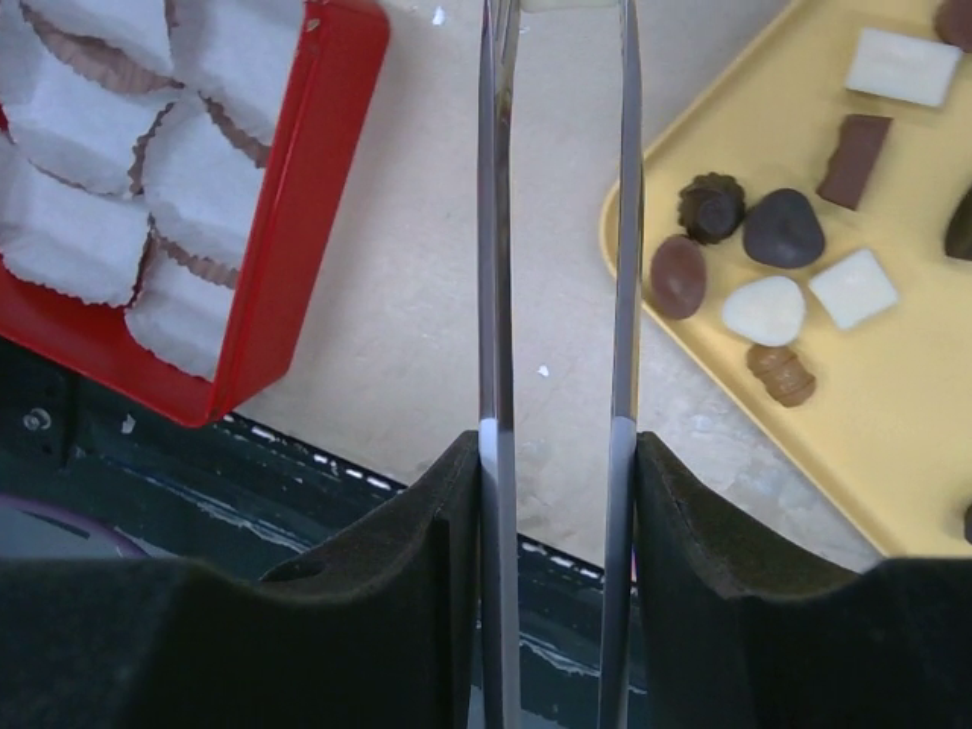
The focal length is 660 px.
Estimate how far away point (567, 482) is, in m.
0.351
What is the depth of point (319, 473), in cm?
37.2
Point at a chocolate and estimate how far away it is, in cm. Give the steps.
Pixel: (864, 129)
Edge pixels: (837, 204), (869, 116)
Size in pixels = sqrt((869 - 837)^2 + (204 - 116)^2) = 94 px
Actual size: about 3.4 cm
Distance = focal length * actual size / size in pixels = 660 * 3.4 / 94 = 23.9 cm
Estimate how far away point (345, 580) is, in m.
0.067
